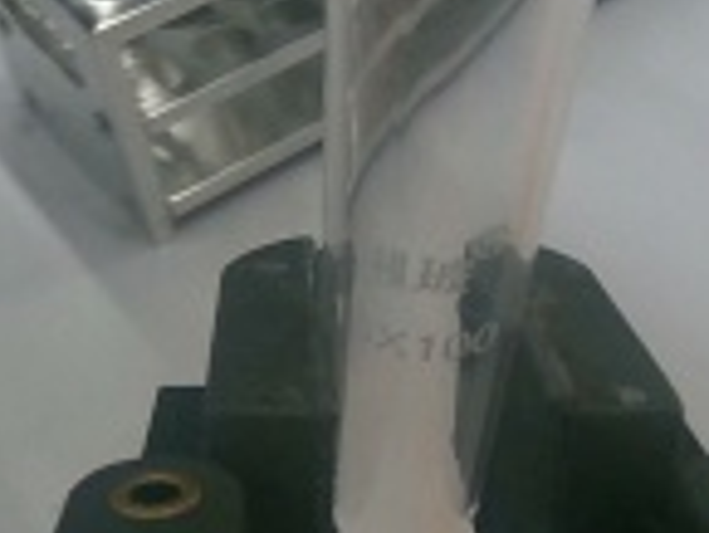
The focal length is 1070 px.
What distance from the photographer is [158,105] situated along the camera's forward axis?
0.947ft

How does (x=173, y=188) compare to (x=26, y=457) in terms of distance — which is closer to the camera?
(x=26, y=457)

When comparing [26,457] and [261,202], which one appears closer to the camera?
[26,457]

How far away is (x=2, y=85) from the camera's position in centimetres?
37.6

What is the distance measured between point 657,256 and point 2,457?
0.587ft

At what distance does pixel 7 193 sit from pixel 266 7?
10.2 centimetres

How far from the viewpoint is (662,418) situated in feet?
0.246

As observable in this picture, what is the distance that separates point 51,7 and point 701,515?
25.2 cm

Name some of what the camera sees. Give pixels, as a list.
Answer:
- clear glass test tube (447, 124)

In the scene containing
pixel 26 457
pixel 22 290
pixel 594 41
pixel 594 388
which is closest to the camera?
pixel 594 388

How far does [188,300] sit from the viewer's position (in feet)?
0.964

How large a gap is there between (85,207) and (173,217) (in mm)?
34

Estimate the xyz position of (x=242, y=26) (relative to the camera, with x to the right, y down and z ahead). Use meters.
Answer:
(-0.032, -0.067, 0.303)

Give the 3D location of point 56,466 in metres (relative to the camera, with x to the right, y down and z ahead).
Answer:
(-0.074, 0.050, 0.258)

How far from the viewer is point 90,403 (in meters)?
0.271

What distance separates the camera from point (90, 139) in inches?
12.21

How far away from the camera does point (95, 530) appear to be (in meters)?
0.067

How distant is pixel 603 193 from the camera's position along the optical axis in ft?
1.015
